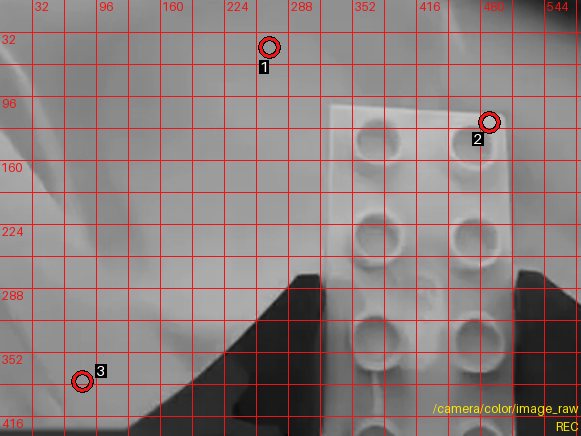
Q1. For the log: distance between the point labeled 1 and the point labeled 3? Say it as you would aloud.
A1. one hundred eighty-eight millimetres

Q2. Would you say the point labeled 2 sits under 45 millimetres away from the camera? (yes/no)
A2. no

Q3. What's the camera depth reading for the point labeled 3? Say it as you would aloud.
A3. two hundred fifty-six millimetres

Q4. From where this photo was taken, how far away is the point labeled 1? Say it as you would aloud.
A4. three hundred thirty-one millimetres

